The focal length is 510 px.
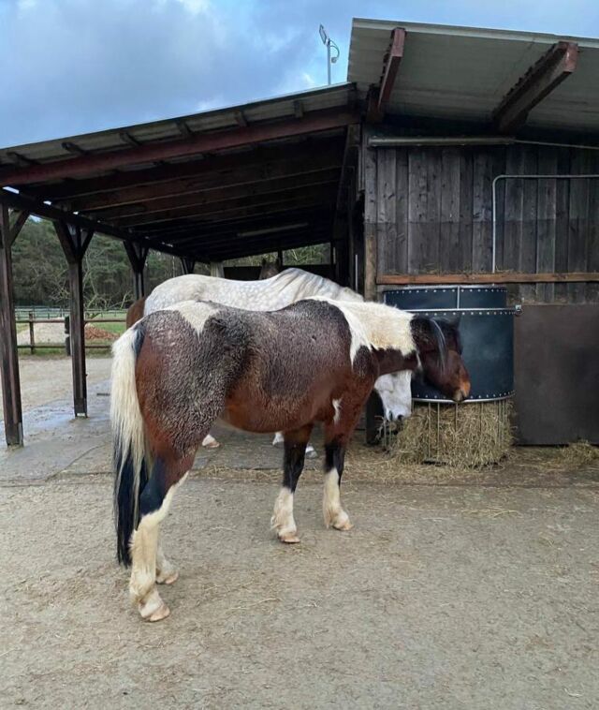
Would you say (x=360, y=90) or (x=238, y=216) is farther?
(x=238, y=216)

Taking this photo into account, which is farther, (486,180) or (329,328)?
(486,180)

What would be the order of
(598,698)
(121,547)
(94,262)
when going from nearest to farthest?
(598,698)
(121,547)
(94,262)

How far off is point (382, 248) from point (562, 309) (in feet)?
5.98

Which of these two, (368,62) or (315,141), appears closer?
(368,62)

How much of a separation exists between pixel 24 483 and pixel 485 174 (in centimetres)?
503

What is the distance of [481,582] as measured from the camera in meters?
2.60

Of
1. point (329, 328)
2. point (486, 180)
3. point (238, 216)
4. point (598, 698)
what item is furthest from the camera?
point (238, 216)

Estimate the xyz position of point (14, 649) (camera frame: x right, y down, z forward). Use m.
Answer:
(-1.18, 1.22, 2.13)

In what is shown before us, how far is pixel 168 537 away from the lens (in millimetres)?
3207

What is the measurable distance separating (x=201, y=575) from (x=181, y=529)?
0.66 m

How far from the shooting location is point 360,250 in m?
6.53

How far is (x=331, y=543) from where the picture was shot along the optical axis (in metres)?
3.06

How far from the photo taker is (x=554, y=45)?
346 cm

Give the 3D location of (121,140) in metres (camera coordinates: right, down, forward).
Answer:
(-1.62, -1.95, 4.65)

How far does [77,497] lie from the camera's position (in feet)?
12.9

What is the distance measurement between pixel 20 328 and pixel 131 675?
64.7 feet

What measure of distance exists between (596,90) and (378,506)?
3691mm

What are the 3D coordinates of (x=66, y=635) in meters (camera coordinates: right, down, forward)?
(-1.01, 1.21, 2.22)

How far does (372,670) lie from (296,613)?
484 mm

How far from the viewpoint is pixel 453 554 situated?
9.51ft

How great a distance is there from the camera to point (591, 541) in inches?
120

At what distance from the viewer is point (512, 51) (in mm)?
3625
